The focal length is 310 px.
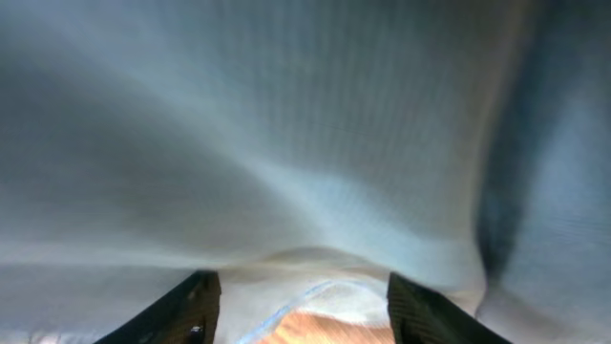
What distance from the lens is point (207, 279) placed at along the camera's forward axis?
85 millimetres

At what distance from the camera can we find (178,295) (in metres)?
0.072

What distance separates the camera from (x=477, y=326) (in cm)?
5.9

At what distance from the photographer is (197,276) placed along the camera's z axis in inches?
3.21

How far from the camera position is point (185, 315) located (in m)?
0.070
